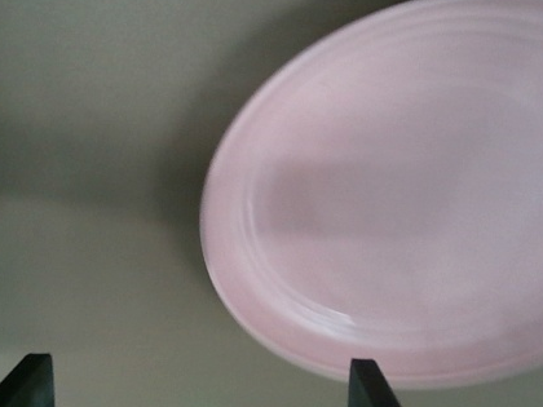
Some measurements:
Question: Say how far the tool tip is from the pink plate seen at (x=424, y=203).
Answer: 12.8 cm

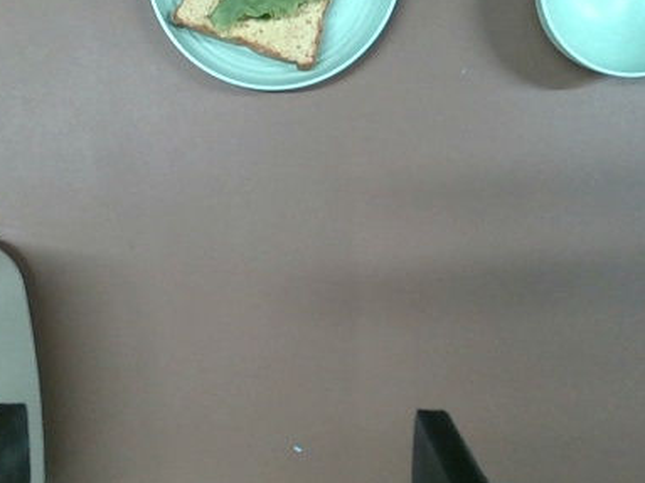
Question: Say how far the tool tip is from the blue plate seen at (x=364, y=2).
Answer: 41.9 cm

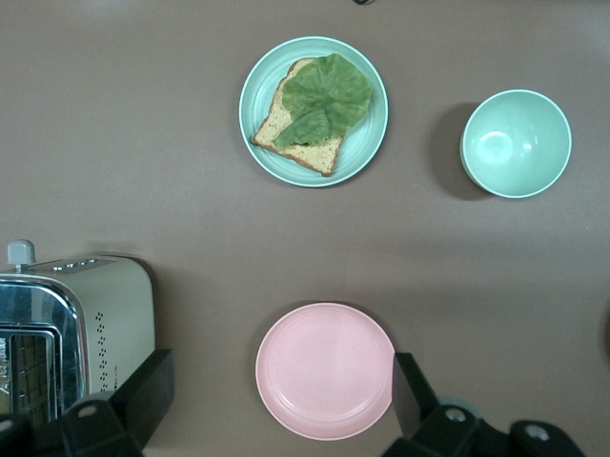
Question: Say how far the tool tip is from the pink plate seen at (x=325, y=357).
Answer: 39.3 cm

